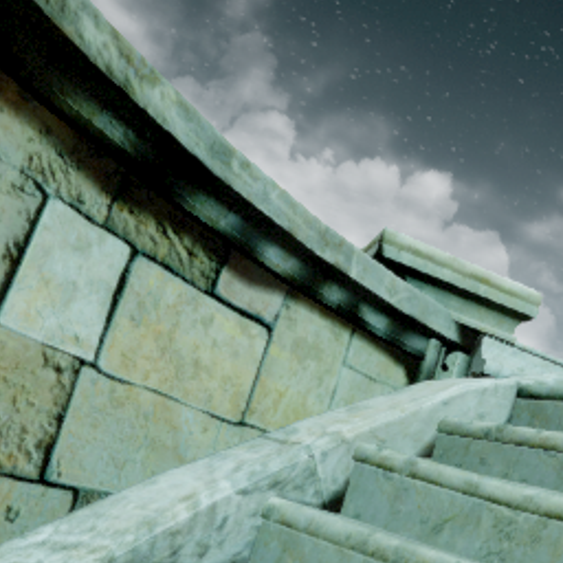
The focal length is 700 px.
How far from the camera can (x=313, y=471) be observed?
8.16 feet

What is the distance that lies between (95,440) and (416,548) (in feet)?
3.66

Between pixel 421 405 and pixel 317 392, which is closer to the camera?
pixel 421 405

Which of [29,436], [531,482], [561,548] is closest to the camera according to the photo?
[561,548]

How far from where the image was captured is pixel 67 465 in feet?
7.55

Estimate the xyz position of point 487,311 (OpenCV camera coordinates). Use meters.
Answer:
(1.07, 0.16, 3.51)

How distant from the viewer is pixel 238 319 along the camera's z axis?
2.84m

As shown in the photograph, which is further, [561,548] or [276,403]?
[276,403]

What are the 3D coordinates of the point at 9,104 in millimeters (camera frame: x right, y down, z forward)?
(-692, -449, 2047)

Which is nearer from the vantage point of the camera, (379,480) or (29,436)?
(29,436)

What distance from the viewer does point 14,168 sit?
2.08m

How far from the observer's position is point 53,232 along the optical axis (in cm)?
221

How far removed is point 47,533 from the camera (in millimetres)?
1988

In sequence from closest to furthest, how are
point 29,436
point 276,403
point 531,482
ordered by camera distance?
point 29,436 < point 531,482 < point 276,403

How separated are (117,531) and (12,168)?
103 centimetres

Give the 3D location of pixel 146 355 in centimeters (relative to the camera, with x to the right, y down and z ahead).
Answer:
(-45, 27, 252)

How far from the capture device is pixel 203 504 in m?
2.14

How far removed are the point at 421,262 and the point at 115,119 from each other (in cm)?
171

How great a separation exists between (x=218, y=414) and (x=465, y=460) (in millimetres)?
1016

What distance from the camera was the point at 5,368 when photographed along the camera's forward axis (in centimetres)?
213

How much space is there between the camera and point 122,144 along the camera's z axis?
7.55ft

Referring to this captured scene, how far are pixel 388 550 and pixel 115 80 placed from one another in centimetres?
156

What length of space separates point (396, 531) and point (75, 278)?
1353 mm
